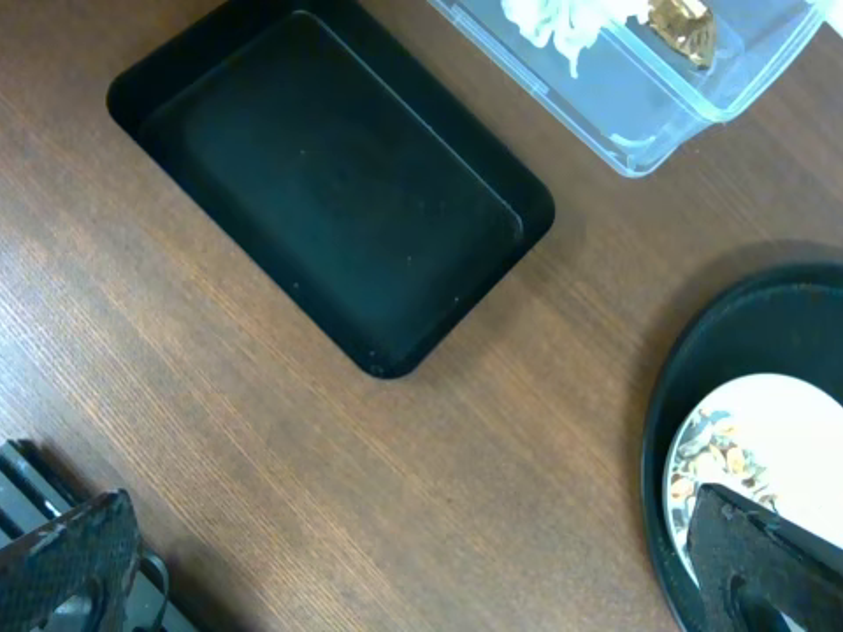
Operator: What distance is the black tray at 315,139 from the robot's fingertips? Use millimeters.
Robot: It's 373 millimeters.
